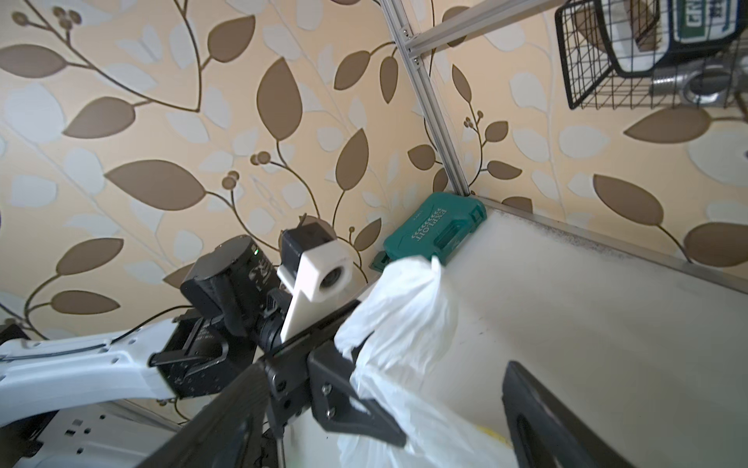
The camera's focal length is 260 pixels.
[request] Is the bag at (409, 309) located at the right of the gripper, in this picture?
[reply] yes
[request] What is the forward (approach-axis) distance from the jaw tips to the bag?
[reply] 6.0 centimeters
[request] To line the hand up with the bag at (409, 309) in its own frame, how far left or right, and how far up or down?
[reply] 1.7 centimeters to the right, 2.4 centimeters down
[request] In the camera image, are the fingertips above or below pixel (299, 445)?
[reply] above
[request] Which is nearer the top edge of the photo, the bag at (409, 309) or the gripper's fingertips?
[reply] the bag at (409, 309)
